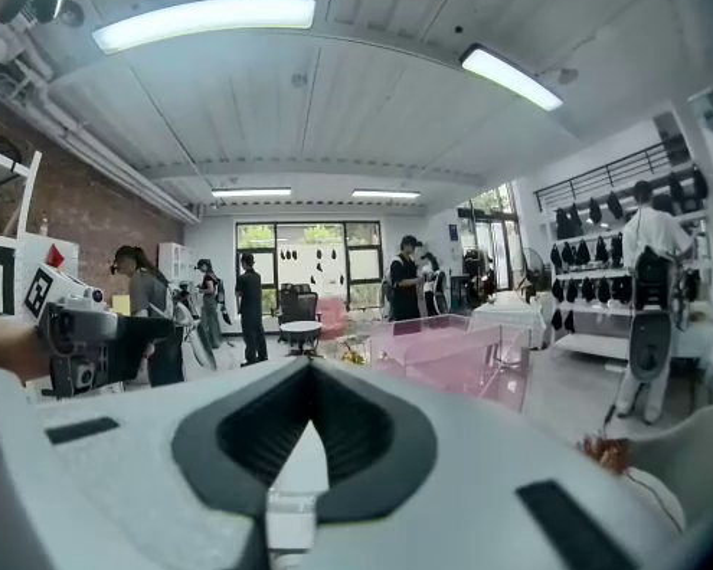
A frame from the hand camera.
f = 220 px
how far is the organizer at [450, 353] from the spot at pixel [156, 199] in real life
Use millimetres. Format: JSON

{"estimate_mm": 3821}

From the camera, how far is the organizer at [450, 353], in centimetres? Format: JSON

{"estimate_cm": 50.8}

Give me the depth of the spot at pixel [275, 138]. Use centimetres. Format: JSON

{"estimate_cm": 206.7}

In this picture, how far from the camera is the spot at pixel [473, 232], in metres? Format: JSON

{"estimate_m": 5.523}

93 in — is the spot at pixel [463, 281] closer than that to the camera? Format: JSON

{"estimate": false}

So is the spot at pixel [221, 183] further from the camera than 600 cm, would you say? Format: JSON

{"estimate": false}

